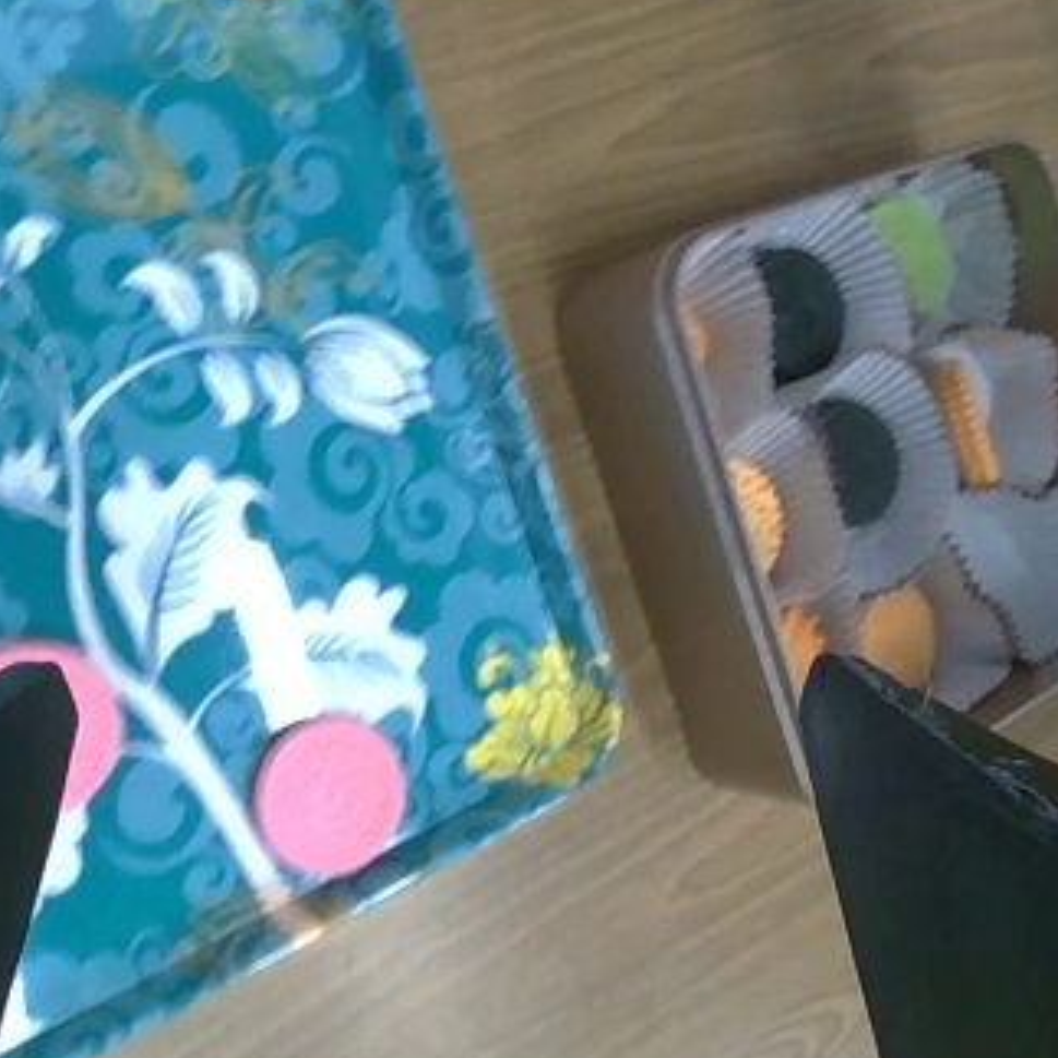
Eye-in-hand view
[request] Do you know how wide the pink cookie seen at 332,791 is?
A: 0.05 m
B: 0.06 m
[reply] A
